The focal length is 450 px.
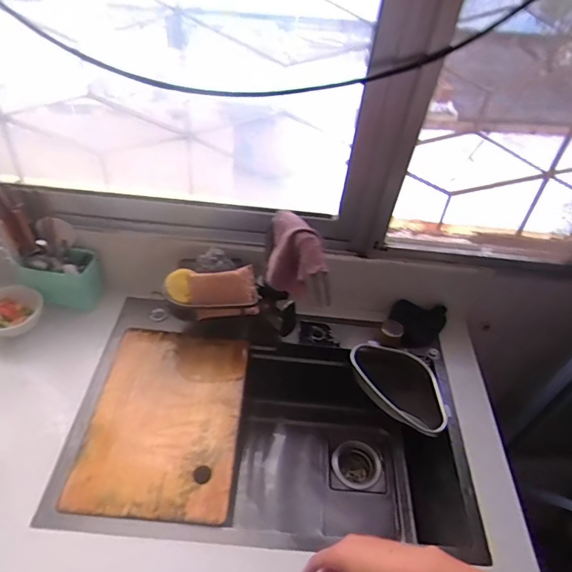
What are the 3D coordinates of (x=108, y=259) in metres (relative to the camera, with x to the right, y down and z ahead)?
(-0.362, -0.054, 0.910)

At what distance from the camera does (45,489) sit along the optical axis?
676 mm

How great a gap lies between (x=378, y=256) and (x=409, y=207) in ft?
0.622

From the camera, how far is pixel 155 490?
0.686 meters

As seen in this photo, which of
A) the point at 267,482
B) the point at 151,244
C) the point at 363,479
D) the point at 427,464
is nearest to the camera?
the point at 151,244

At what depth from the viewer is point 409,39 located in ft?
2.249

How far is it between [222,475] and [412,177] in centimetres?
65.7

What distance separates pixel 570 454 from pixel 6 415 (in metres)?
1.554

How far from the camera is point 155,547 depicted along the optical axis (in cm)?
63.5

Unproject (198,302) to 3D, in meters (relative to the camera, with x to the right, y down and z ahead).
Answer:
(-0.158, 0.030, 0.810)

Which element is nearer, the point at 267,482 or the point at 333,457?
the point at 333,457

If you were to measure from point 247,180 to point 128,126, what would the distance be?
256 millimetres

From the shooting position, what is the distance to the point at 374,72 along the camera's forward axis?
65.0 cm

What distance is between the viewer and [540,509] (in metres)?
1.113

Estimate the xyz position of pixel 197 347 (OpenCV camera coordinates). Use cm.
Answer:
(-17.7, 12.2, 89.0)

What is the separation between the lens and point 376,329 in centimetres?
92.8

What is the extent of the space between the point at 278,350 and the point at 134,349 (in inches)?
11.15

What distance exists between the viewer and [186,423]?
2.534ft

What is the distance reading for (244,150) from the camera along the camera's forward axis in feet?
2.985

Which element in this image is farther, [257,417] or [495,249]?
[257,417]

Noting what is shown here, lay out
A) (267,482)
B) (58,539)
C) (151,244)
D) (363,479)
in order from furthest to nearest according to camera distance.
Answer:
(267,482)
(363,479)
(151,244)
(58,539)

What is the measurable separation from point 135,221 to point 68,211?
0.122 m

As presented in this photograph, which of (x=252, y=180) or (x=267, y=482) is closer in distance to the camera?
(x=252, y=180)
